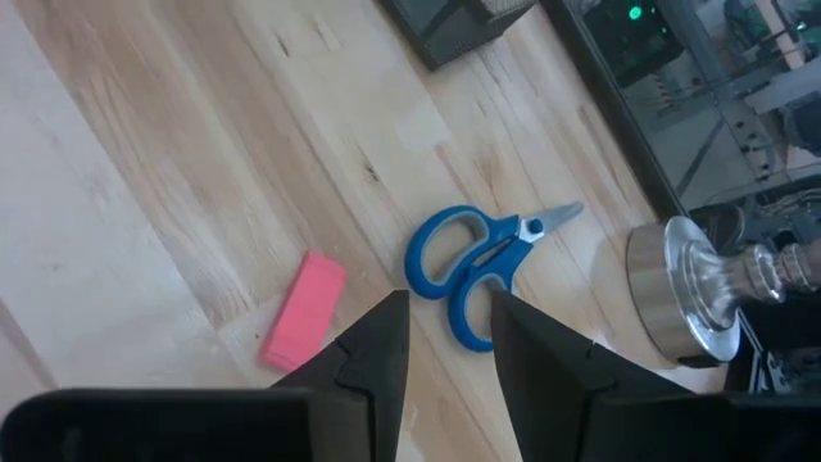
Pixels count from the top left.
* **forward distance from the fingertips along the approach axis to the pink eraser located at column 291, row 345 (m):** 0.037
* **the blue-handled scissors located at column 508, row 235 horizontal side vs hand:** right
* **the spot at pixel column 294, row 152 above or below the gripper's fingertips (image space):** above
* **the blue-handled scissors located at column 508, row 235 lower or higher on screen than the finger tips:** higher
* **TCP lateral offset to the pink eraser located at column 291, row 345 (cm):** 5.6 to the left
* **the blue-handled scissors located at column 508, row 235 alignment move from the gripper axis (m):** 0.048 to the right, 0.034 down
